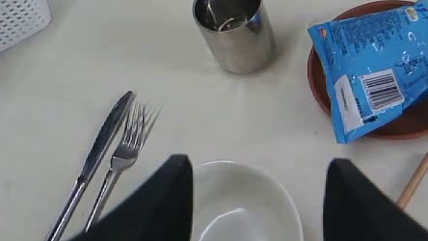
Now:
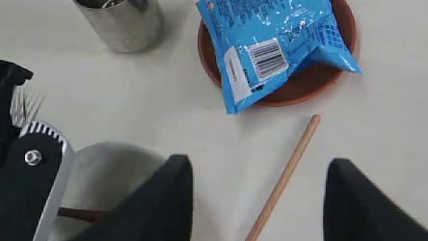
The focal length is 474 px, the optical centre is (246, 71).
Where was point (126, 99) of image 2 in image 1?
[235, 119]
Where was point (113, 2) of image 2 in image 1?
[229, 24]
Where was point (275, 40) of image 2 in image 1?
[390, 71]
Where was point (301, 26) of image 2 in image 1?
[419, 59]
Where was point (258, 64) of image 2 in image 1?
[371, 94]
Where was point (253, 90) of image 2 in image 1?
[364, 121]
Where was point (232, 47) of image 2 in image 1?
[344, 76]
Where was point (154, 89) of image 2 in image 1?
[262, 111]
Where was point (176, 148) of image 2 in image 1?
[282, 172]
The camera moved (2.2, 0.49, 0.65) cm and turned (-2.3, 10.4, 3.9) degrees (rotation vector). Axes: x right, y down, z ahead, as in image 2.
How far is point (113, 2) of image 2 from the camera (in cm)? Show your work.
Same point in image 1: (229, 24)
Lens distortion: small
Corrected for the turn = (229, 24) rotated by (2.3, -10.4, -3.9) degrees = (137, 8)
Parallax in x = 137 - 113 = 24 px
Pixels from centre = 137 - 246 = -109 px
Depth = (focal length * move right - pixels from centre * move ahead) / parallax = (474 * 2.2 - (-109) * 0.65) / 24 = (1042.8 - (-70.85)) / 24 = 1113.65 / 24 = 46.4 cm
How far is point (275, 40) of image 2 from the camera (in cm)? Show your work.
Same point in image 1: (390, 71)
Lens distortion: small
Corrected for the turn = (390, 71) rotated by (2.3, -10.4, -3.9) degrees = (299, 46)
Parallax in x = 299 - 275 = 24 px
Pixels from centre = 299 - 246 = 53 px
Depth = (focal length * move right - pixels from centre * move ahead) / parallax = (474 * 2.2 - 53 * 0.65) / 24 = (1042.8 - 34.45) / 24 = 1008.35 / 24 = 42.0 cm
